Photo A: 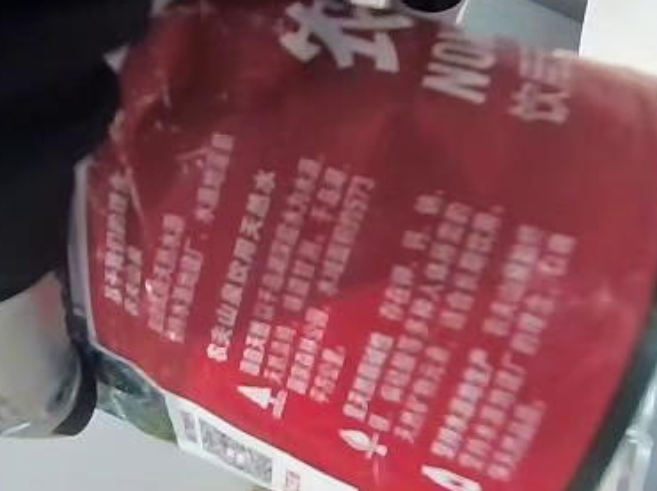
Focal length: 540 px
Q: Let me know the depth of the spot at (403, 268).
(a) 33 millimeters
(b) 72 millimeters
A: b
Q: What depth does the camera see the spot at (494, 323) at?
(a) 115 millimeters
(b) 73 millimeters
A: b
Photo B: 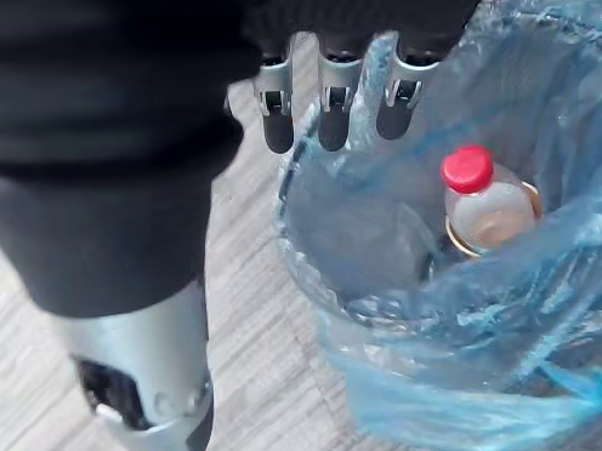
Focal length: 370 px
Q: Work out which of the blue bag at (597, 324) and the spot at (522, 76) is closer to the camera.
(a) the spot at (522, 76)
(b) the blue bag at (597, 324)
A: b
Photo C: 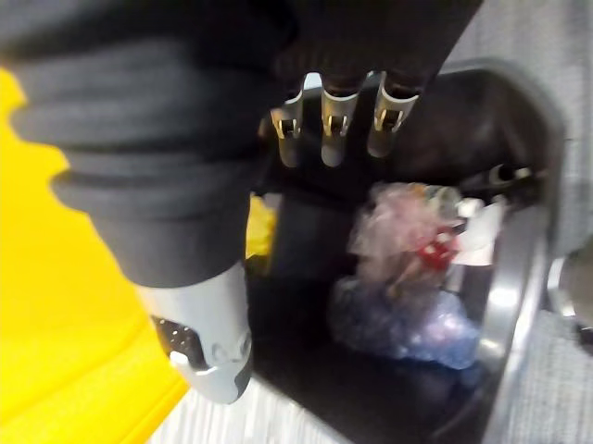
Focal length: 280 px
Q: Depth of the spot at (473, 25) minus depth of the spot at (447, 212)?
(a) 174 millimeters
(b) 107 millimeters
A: a
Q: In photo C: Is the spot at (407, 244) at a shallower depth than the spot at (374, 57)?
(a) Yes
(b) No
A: b
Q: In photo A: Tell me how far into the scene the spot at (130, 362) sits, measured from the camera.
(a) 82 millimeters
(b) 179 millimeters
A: a
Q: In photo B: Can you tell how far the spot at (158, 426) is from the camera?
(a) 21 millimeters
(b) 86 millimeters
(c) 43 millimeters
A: b
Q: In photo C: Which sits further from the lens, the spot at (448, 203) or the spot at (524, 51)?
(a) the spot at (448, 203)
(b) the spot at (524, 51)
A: b
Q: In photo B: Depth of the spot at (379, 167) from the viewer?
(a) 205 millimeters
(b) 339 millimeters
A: b
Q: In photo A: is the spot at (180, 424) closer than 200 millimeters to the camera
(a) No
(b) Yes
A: b
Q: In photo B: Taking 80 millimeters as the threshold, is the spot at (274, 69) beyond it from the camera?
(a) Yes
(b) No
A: a
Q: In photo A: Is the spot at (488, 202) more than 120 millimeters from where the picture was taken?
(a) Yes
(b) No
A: b
